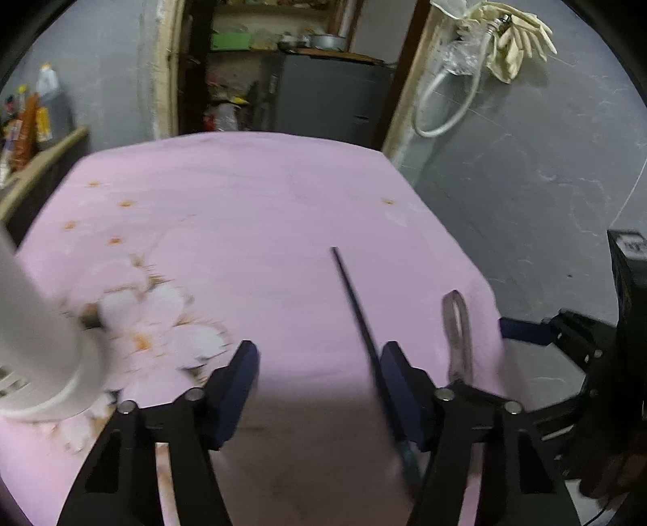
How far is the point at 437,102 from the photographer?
551mm

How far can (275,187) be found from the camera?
0.221 metres

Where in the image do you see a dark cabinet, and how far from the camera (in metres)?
[323,96], 0.795 metres

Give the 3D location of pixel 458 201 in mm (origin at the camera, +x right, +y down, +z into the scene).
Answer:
(419, -243, 641)

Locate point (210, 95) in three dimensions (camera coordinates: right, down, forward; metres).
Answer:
(-0.683, -1.164, 1.112)

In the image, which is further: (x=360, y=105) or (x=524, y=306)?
(x=360, y=105)

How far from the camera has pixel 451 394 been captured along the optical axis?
2.83 inches

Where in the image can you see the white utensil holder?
(36,344)

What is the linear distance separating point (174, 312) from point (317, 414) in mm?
100

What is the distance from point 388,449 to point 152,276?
17.8 centimetres

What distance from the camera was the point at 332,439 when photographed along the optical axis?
0.351ft

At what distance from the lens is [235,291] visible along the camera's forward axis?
14.8 cm

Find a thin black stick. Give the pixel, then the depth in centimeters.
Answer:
(356, 307), 15.9 centimeters

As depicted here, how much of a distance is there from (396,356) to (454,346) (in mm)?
83

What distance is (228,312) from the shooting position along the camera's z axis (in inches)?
5.45

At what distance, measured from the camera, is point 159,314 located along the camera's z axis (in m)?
0.126

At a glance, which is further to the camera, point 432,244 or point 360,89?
point 360,89

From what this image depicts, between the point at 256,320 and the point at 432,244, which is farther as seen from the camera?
the point at 432,244

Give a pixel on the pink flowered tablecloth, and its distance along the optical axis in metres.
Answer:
[242, 226], 0.182 metres

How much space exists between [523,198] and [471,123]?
274mm

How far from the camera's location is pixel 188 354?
4.65 inches
